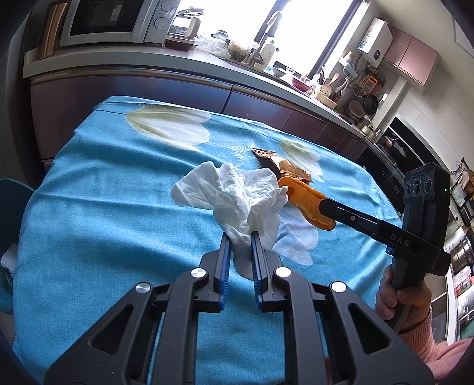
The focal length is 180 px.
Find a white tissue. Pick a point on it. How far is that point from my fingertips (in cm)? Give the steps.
Where the fingertips would meet: at (238, 239), depth ~ 13.1 cm
White tissue: at (247, 202), depth ~ 12.5 cm
Forward = object depth - fingertip depth = 12.5 - 13.1 = -0.6 cm
Right of the fingertips ~ 0.6 cm
Down from the fingertips ~ -2.7 cm
Straight-line distance = sqrt(forward**2 + right**2 + down**2) = sqrt((-0.6)**2 + 0.6**2 + (-2.7)**2) = 2.8 cm
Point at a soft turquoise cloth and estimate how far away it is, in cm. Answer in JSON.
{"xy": [102, 227], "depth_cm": 12.8}
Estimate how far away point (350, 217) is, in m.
0.16
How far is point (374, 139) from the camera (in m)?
1.50
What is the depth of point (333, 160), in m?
0.49
